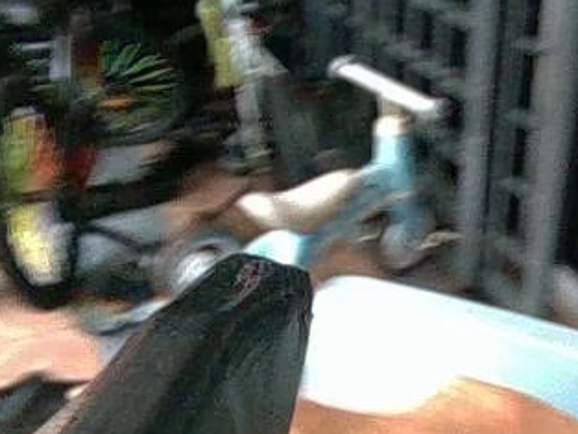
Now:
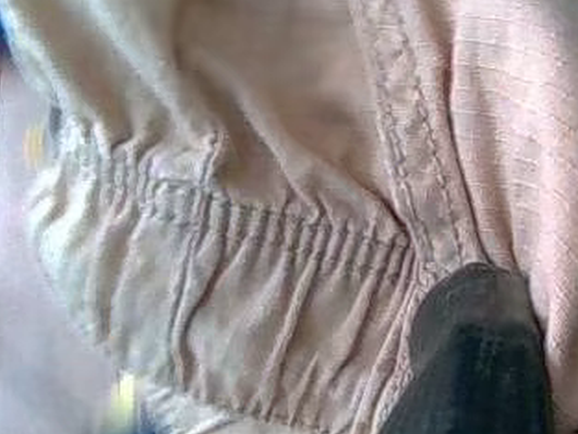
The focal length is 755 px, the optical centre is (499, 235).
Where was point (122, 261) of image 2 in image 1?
hidden
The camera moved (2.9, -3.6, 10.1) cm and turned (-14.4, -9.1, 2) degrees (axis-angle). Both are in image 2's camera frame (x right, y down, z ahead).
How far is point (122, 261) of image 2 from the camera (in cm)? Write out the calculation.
Match in image 1: hidden, so can't triangulate
Depth by eye ≈ 11.5 cm
